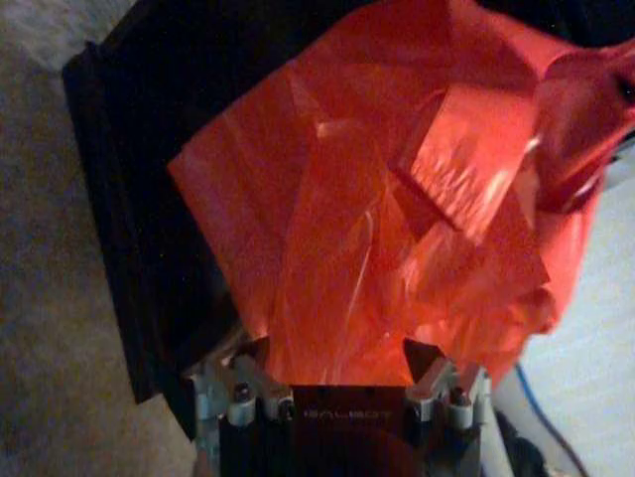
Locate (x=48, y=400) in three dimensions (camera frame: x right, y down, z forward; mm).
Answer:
(-331, 144, 388)

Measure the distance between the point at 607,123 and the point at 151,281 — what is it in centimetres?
56.7

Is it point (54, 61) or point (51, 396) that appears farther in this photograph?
point (54, 61)

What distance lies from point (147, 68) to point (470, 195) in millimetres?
565

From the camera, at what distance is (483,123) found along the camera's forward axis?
9.08 inches

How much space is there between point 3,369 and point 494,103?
21.02 inches

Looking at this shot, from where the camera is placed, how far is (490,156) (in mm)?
230

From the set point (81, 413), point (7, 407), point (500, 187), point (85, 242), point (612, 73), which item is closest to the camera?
point (500, 187)

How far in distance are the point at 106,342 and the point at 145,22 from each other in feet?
1.220

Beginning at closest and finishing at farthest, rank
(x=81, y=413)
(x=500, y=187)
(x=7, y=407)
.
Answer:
(x=500, y=187)
(x=7, y=407)
(x=81, y=413)

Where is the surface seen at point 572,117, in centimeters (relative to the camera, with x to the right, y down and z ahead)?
(23.2, -8.6, 29.8)

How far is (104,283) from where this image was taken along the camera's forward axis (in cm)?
49.3

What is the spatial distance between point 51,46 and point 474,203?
687 millimetres

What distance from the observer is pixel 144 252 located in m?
0.490

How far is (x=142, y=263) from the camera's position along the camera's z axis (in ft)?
1.585

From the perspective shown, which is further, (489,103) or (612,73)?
(612,73)

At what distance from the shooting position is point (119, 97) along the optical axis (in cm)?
53.5

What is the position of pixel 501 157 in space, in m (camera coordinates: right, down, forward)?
(0.128, -0.045, 0.230)

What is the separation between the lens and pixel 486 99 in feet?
0.769

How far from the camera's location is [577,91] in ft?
0.982

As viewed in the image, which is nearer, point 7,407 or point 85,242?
point 7,407

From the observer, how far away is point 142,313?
1.569 feet

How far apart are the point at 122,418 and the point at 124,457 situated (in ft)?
0.126
